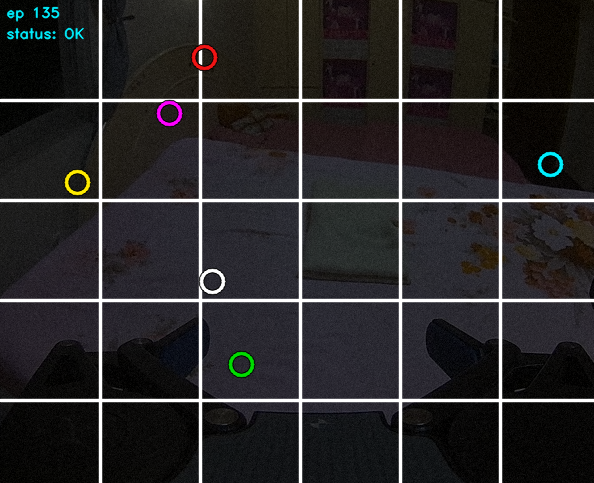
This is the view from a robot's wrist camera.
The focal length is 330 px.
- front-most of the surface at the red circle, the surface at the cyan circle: the surface at the red circle
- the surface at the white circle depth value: 539 mm
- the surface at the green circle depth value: 405 mm
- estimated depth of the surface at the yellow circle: 1141 mm
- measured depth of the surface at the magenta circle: 1570 mm
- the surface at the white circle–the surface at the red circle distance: 1774 mm
